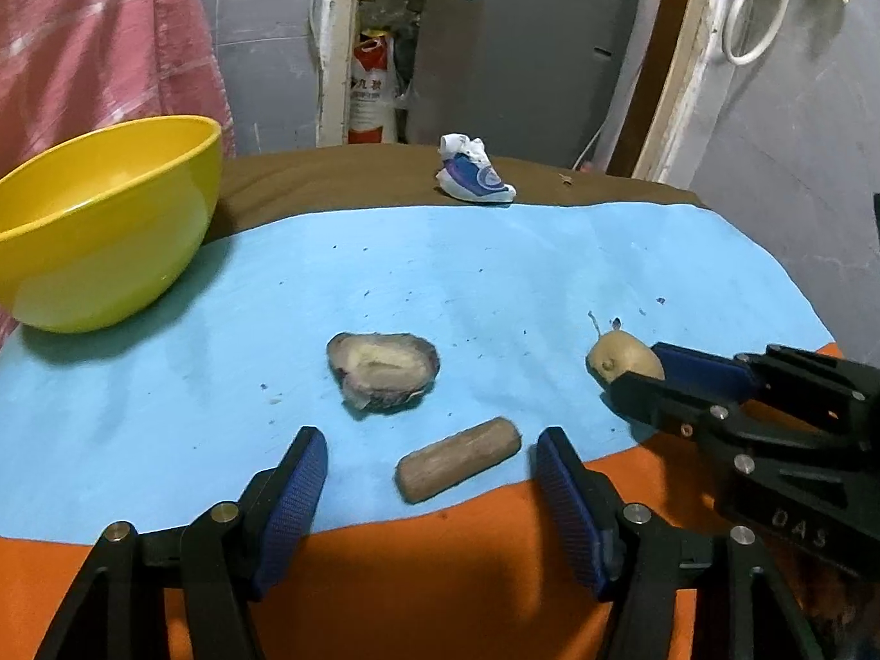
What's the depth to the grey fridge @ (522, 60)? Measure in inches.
Around 33.0 in.

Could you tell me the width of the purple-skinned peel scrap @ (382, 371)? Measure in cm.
Around 3.6 cm.

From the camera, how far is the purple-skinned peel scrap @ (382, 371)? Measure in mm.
Around 126 mm.

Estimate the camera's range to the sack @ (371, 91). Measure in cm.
Around 126.2 cm.

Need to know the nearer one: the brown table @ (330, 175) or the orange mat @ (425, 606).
The orange mat.

